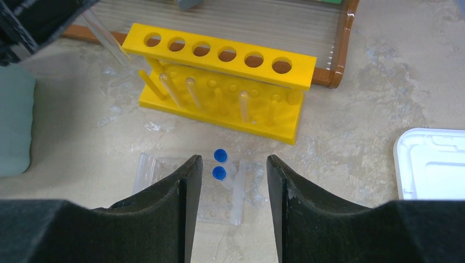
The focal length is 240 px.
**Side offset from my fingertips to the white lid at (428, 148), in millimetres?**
244 mm to the right.

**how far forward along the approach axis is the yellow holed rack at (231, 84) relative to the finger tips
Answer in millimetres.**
190 mm.

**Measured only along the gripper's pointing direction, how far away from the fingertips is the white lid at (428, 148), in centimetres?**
9.0 cm.

